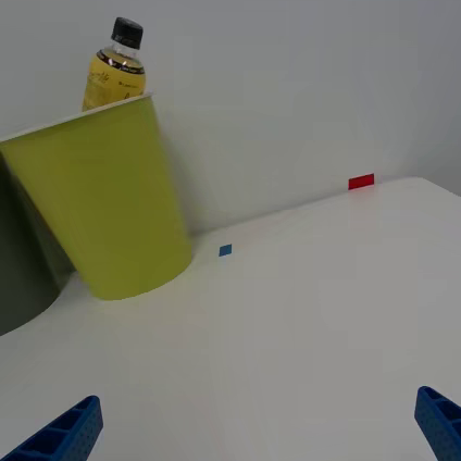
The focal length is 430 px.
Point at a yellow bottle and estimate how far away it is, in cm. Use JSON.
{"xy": [119, 70], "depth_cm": 47.5}
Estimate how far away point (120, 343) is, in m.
0.471
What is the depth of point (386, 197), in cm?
64.9
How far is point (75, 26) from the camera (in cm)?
56.7
